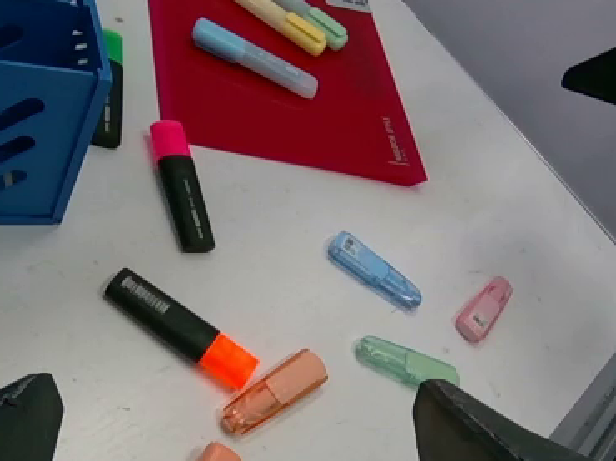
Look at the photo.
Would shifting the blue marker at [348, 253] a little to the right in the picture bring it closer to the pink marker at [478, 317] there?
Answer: Yes
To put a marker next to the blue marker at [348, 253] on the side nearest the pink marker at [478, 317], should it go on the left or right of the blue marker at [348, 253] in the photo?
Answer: Right
